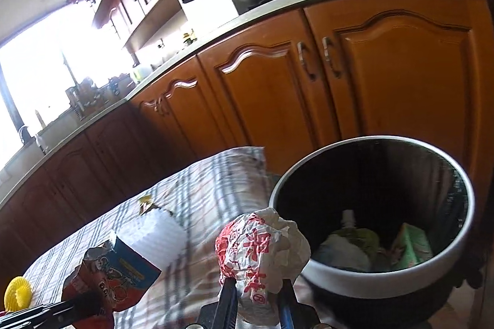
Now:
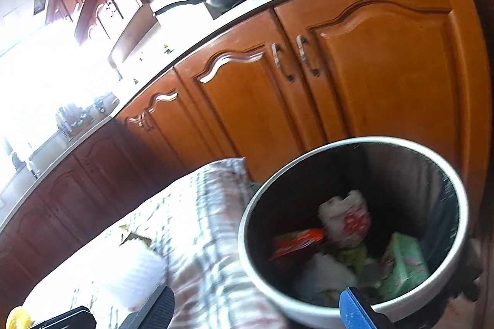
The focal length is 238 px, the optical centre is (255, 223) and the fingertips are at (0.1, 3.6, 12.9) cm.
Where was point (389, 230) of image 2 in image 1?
[399, 222]
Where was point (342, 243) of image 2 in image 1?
[357, 231]
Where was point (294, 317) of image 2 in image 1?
[320, 284]
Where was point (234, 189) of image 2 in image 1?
[256, 173]
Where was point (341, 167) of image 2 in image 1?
[361, 160]
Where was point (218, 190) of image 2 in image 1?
[241, 172]
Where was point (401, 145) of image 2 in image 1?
[418, 144]
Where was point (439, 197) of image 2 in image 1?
[448, 193]
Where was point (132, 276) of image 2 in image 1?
[155, 244]
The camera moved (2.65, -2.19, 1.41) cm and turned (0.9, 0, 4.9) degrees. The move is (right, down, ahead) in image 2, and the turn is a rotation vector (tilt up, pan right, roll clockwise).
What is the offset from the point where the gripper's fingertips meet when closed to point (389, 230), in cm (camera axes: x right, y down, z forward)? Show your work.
Same point in image 1: (399, 222)
Lens distortion: too large to triangulate
Depth ≈ 27.1 cm
Right of the camera ≈ 17.3 cm
Down from the camera ≈ 0.8 cm
Offset = (right, down, depth) - fingertips = (17.3, 0.8, 27.1) - (0.1, 3.6, 12.9) = (17.2, -2.8, 14.2) cm
Is that point where the fingertips would close? no
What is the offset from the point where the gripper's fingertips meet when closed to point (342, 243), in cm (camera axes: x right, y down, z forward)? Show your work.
Same point in image 1: (357, 231)
Lens distortion: too large to triangulate
Depth ≈ 26.8 cm
Right of the camera ≈ 10.3 cm
Down from the camera ≈ 2.4 cm
Offset = (right, down, depth) - fingertips = (10.3, 2.4, 26.8) - (0.1, 3.6, 12.9) = (10.2, -1.2, 13.9) cm
Is that point where the fingertips would close? no
